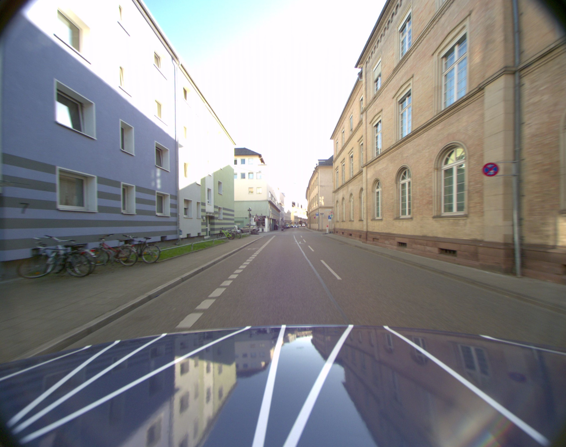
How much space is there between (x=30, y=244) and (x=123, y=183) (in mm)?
4278

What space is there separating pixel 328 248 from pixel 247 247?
236 inches

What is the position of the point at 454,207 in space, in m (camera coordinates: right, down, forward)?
(6.66, -0.70, 7.78)

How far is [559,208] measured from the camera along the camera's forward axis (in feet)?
16.1

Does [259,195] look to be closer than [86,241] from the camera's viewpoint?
No

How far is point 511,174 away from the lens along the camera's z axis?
5734 millimetres

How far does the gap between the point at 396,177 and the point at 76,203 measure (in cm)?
1466

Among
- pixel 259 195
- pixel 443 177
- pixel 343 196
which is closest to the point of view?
pixel 443 177

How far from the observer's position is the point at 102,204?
782 cm

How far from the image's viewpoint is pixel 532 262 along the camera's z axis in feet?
17.6

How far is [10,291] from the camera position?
487 cm

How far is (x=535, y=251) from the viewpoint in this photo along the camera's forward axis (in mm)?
5359

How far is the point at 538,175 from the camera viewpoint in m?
5.28

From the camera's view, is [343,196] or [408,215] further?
[343,196]

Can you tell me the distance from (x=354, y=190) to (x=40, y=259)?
19313mm

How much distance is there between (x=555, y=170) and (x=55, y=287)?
1302cm

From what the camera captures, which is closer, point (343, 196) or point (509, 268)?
point (509, 268)

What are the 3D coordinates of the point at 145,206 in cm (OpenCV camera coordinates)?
(-706, -98, 1015)

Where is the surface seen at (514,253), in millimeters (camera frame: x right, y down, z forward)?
(6561, 783, 5670)

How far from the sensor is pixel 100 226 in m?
7.75

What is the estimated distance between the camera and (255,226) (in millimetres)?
36670

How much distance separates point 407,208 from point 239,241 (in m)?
13.7

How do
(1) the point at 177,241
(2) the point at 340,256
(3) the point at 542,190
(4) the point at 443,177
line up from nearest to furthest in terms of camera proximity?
1. (3) the point at 542,190
2. (4) the point at 443,177
3. (2) the point at 340,256
4. (1) the point at 177,241
